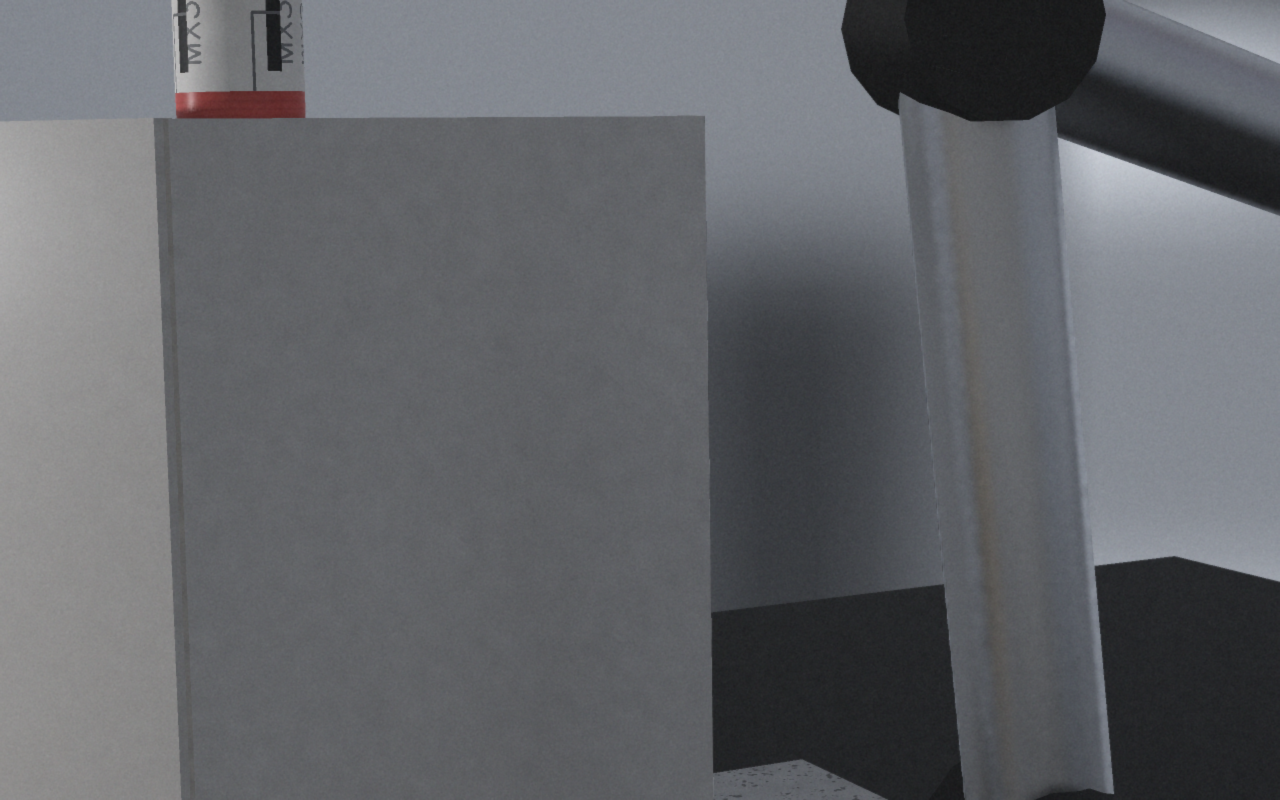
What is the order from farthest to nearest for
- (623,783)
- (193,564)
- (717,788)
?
(717,788) > (623,783) > (193,564)

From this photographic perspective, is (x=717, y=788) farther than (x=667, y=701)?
Yes

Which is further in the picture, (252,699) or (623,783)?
(623,783)

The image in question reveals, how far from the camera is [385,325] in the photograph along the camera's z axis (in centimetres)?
122.9

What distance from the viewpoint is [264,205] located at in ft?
3.75

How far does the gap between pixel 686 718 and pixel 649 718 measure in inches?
1.87

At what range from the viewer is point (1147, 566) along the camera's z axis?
724.3cm

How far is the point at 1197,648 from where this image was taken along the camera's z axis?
6101mm

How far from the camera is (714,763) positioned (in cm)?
506.7

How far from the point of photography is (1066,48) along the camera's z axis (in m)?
1.07

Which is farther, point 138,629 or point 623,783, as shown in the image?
point 623,783

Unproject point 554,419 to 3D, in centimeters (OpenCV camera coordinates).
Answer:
(-5.2, 1.2, 137.1)

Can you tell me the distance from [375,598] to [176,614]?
15.0cm

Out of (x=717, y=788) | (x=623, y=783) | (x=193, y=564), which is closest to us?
(x=193, y=564)

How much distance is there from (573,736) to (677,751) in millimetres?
129

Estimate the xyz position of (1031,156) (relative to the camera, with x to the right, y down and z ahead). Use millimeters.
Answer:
(188, -117, 1089)

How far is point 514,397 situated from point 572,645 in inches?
6.66

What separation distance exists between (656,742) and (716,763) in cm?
362.8

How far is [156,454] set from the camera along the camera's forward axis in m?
1.10

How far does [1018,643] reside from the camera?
111.7 centimetres

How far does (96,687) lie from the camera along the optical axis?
114.2 cm

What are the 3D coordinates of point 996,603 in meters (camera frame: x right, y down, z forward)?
(0.175, 0.100, 1.116)

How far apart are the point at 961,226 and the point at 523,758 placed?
46.0 cm
